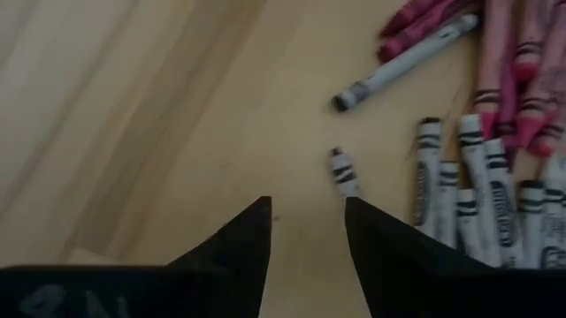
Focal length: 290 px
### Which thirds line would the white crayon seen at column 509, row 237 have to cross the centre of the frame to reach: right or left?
Left

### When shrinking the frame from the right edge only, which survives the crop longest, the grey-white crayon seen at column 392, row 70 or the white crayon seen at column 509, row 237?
The grey-white crayon

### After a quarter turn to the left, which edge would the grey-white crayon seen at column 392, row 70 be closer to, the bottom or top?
Top

